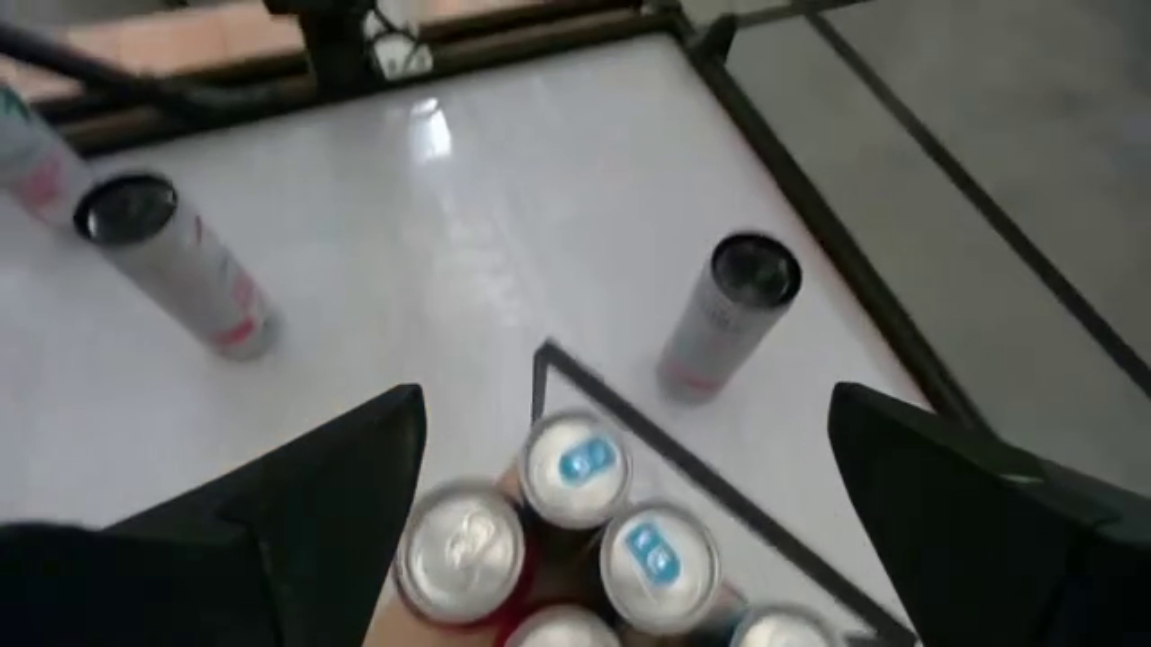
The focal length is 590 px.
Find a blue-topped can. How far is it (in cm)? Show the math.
Location: (660, 576)
Edge pixels: (599, 567), (720, 567)
Size in pixels = 720 - 599 = 121 px
Physical size ~ 5.0 cm
Depth = focal length * physical size / size in pixels = 590 * 5.0 / 121 = 24.4 cm
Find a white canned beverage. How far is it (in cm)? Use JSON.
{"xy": [146, 227], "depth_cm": 33.0}
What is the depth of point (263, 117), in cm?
57.4
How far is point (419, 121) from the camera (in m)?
0.59
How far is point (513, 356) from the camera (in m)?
0.47
